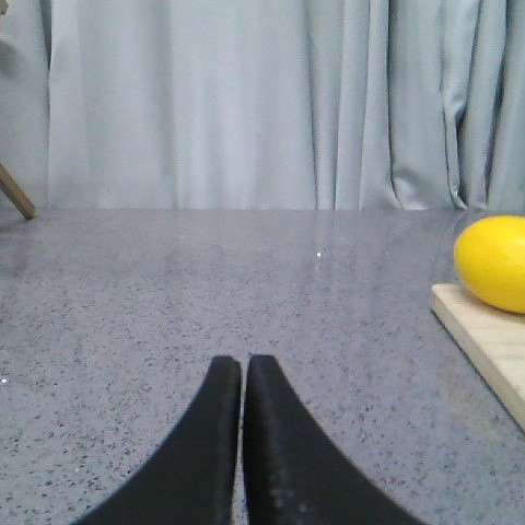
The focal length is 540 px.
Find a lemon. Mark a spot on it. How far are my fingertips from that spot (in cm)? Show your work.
Where the fingertips would meet: at (242, 394), depth ≈ 11.6 cm
Lemon: at (520, 263), depth ≈ 35.1 cm
Ahead = object depth - fingertip depth = 35.1 - 11.6 = 23.5 cm
Right of the fingertips ≈ 17.8 cm
Down from the fingertips ≈ -1.9 cm
Total distance = √(ahead² + right² + down²) = √(23.5² + 17.8² + (-1.9)²) = 29.5 cm
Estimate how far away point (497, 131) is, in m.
0.723
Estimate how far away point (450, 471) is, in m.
0.257
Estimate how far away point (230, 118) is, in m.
0.730
